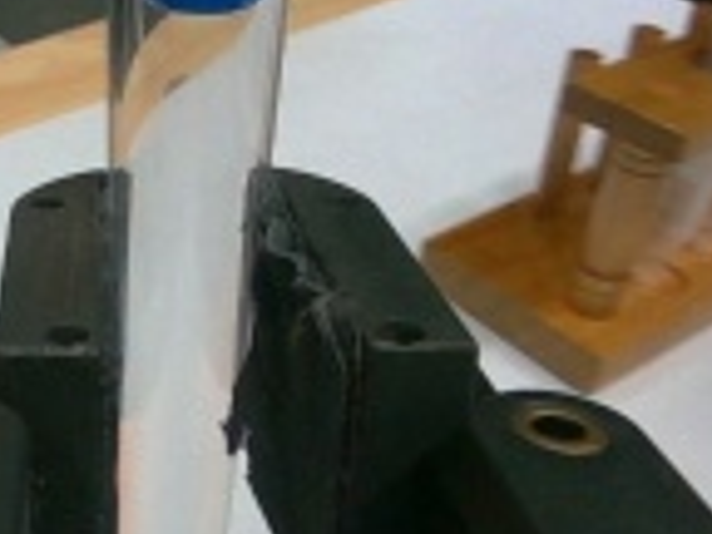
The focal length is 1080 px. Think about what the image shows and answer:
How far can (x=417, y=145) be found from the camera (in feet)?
1.421

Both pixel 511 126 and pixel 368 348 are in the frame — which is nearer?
pixel 368 348

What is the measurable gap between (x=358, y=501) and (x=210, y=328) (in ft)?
0.054

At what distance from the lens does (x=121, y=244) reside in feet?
0.259

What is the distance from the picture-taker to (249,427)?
0.096 metres

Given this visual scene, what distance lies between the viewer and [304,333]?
84 mm

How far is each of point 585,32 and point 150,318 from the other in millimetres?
484

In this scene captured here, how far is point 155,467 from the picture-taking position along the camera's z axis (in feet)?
0.290

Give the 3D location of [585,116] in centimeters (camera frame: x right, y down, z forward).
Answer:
(5.6, -3.9, 29.8)

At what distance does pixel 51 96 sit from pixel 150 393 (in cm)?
41.3

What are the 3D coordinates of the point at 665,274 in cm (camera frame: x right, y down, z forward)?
(8.9, 0.2, 35.5)

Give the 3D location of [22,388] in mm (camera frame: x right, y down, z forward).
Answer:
(-24, 9, 74)

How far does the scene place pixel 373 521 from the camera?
82 mm

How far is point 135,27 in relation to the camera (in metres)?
0.068

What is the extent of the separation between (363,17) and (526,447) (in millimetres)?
469

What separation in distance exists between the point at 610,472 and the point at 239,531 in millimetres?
207

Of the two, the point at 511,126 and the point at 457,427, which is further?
the point at 511,126

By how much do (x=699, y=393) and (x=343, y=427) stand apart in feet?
0.914

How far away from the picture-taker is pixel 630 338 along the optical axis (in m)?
0.330

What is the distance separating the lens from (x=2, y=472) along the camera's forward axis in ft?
0.211
